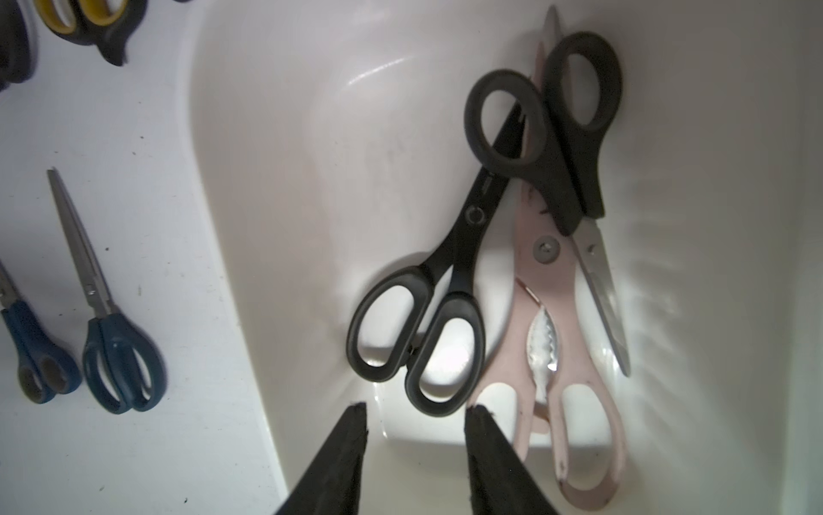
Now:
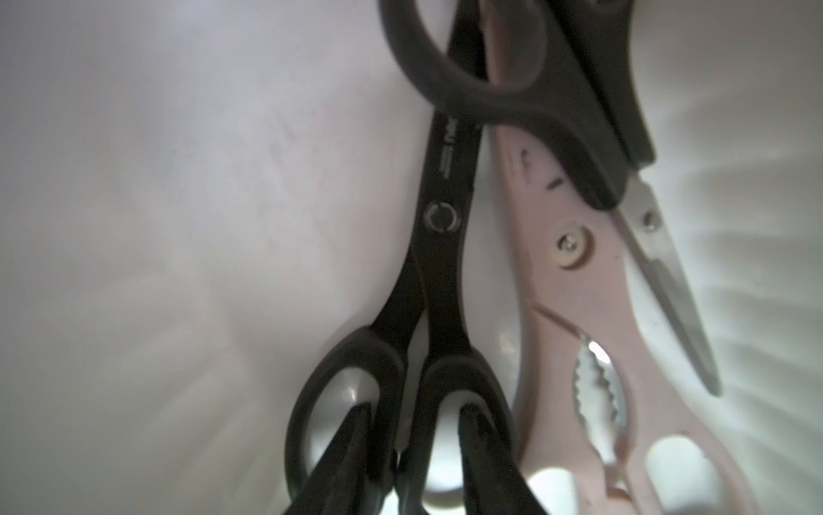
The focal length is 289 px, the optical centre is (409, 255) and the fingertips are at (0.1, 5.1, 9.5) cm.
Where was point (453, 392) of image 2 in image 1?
[455, 319]
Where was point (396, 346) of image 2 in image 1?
[429, 281]
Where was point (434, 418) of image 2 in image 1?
[439, 332]
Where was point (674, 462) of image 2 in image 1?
[585, 407]
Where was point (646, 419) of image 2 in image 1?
[567, 367]
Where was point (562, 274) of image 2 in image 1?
[536, 264]
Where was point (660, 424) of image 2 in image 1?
[576, 373]
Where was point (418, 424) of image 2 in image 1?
[429, 333]
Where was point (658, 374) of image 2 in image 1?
[581, 340]
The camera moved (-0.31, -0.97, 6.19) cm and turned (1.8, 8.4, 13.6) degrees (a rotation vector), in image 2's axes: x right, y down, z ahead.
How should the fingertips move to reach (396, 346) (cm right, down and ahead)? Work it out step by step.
In image 1: (429, 281)
Lens distortion: small
Without the rotation = (429, 281) rotated by (-1.8, -8.4, -13.6) degrees = (394, 290)
Disparity in y = 290 - 346 = -56 px
Pixels from centre = 290 - 255 = 35 px
Depth = (focal length * move down - pixels from centre * move ahead) / disparity = (289 * (-0.97) - 35 * 6.19) / (-56) = (-280.33 - 216.65) / (-56) = -496.98 / (-56) = 8.9 cm
Right of the camera ~ -0.4 cm
Down from the camera ~ 2.6 cm
Offset = (right, down, depth) - fingertips = (-0.4, 2.6, 8.9) - (0.1, 5.1, 9.5) = (-0.5, -2.5, -0.6) cm
Would the fingertips close on that exact spot? no
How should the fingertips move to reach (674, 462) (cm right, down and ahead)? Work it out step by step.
In image 1: (585, 407)
Lens distortion: small
Without the rotation = (585, 407) rotated by (-1.8, -8.4, -13.6) degrees = (562, 368)
Disparity in x = 562 - 674 = -112 px
Pixels from centre = 562 - 409 = 153 px
Depth = (focal length * move right - pixels from centre * move ahead) / disparity = (289 * (-0.31) - 153 * 6.19) / (-112) = (-89.59 - 947.07) / (-112) = -1036.66 / (-112) = 9.3 cm
Right of the camera ~ 8.5 cm
Down from the camera ~ 6.2 cm
Offset = (right, down, depth) - fingertips = (8.5, 6.2, 9.3) - (0.1, 5.1, 9.5) = (8.4, 1.1, -0.2) cm
Would the fingertips close on that exact spot? no
